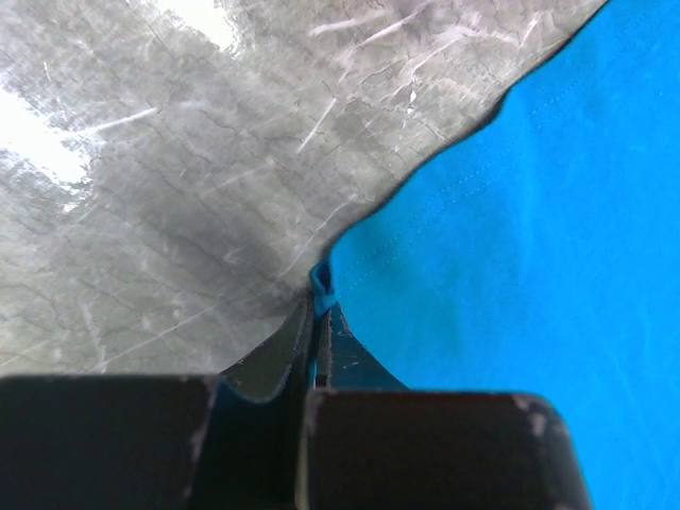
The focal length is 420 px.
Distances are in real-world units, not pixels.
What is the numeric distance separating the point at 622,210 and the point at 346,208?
0.468 ft

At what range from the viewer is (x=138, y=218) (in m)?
0.121

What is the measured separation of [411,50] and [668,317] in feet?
0.776

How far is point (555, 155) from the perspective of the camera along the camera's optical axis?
0.551 ft

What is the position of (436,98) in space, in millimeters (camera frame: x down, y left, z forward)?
(-54, -33, 141)

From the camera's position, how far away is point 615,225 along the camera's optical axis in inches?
7.86

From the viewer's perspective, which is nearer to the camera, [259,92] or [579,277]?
[259,92]

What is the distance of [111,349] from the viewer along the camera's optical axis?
13.3cm

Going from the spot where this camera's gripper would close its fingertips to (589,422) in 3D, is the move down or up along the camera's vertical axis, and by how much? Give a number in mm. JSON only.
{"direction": "down", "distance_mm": 91}

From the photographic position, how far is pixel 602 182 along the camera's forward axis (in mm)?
184

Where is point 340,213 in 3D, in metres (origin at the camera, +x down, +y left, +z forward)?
(-0.015, -0.001, 0.144)

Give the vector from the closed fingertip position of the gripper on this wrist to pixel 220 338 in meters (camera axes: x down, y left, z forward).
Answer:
(0.011, 0.036, -0.004)

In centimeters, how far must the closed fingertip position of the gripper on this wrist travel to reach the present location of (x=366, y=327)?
2.7

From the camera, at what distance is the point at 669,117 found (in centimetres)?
18.3

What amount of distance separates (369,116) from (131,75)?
70 millimetres

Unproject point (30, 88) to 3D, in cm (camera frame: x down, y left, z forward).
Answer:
(-4.1, 7.5, 10.1)

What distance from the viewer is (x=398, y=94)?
13.6cm

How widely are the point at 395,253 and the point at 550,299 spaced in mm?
98

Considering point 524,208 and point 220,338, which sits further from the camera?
point 524,208

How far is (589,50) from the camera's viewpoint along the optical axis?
15.4 cm

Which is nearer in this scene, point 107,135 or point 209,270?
point 107,135

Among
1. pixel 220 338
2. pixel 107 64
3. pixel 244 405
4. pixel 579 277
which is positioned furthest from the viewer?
pixel 579 277

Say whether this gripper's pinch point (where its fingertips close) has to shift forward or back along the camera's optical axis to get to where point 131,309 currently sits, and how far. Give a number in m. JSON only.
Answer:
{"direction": "back", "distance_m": 0.019}

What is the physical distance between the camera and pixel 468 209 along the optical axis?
16.2 centimetres

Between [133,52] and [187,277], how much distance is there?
6.5cm

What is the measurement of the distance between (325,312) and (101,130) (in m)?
0.080

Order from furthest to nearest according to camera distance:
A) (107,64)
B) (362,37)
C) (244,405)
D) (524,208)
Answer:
(524,208) > (362,37) > (107,64) > (244,405)
